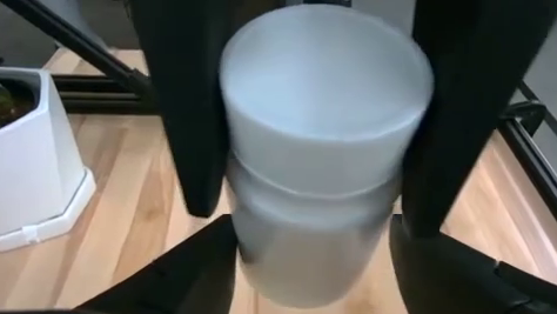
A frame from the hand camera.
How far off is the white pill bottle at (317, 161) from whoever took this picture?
It's roughly 2.3 inches from the lens.
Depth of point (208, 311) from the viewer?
I'd estimate 3.1 inches.
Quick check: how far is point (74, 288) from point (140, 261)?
2.5 inches or so.
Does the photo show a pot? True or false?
true
